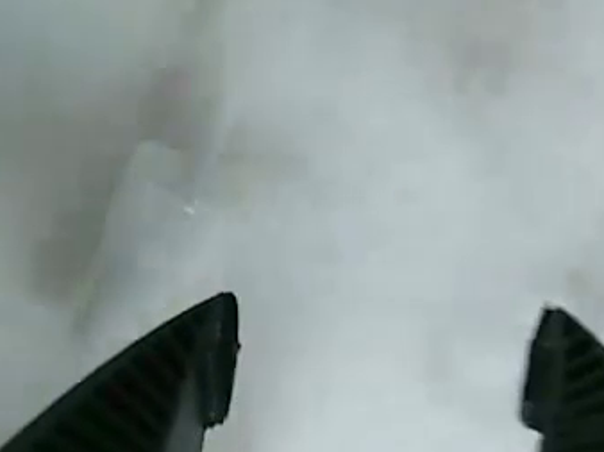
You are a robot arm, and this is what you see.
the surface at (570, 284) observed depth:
16 cm
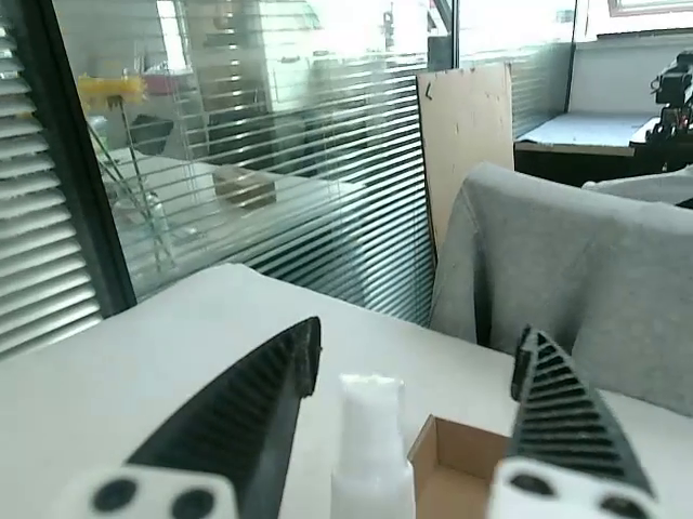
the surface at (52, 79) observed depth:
56 cm
